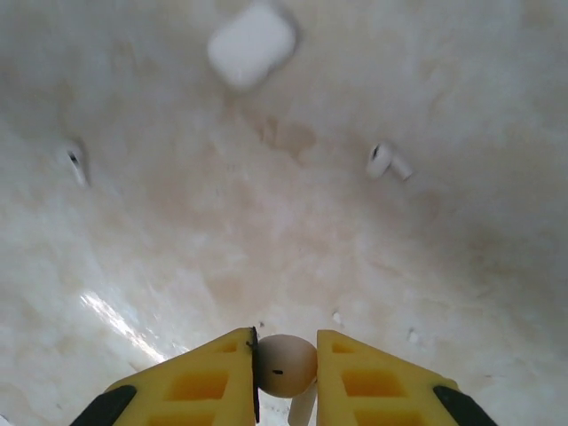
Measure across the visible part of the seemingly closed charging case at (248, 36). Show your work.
Actual size ≈ 4.5 cm
Opposite edges: (233, 18), (275, 69)
Size in pixels = √((275 − 233)² + (69 − 18)²) = 66 px
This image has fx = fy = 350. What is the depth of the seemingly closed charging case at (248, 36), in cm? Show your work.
Distance from the camera = focal length × actual size / size in pixels = 350 × 4.5 / 66 = 23.9 cm
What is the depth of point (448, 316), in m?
0.23
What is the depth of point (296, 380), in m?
0.08
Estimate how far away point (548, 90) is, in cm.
24.0
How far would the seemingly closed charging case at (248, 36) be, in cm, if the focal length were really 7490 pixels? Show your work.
Distance from the camera = focal length × actual size / size in pixels = 7490 × 4.5 / 66 = 510.7 cm
